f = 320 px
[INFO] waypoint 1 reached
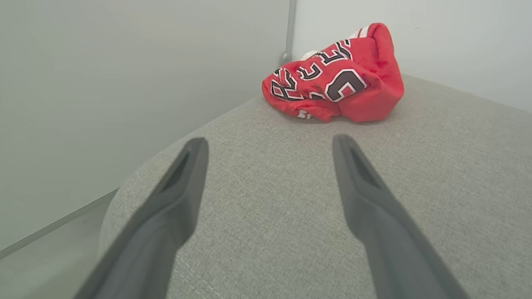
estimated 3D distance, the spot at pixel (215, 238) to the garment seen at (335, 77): 0.215 meters
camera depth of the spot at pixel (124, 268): 0.067 meters
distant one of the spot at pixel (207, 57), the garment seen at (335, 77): the spot at pixel (207, 57)
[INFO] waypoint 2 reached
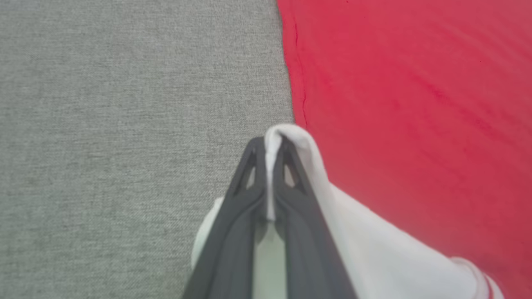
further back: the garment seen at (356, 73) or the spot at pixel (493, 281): the garment seen at (356, 73)
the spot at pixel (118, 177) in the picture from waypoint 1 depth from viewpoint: 0.637 meters
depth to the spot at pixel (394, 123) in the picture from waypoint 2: 0.188 meters
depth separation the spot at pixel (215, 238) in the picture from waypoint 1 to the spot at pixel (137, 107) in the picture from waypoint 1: 0.338 meters
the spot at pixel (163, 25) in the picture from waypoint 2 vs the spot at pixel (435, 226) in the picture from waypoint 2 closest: the spot at pixel (435, 226) in the picture from waypoint 2
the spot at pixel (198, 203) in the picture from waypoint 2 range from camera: 0.158 meters
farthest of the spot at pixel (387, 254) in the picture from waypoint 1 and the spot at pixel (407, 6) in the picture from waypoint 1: the spot at pixel (407, 6) in the picture from waypoint 1
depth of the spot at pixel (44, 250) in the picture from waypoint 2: 0.143 meters
